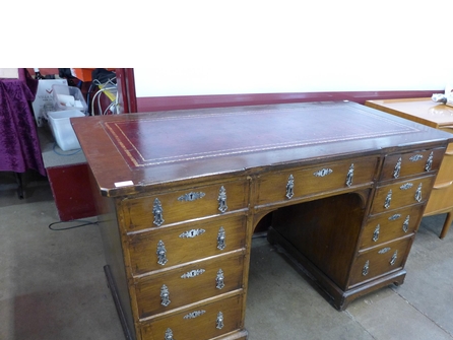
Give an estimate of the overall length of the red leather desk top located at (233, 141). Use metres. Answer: 1.42
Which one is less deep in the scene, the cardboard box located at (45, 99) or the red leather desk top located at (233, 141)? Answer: red leather desk top
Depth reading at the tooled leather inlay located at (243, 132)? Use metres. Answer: 2.04
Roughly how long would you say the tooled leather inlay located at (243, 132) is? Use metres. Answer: 1.22
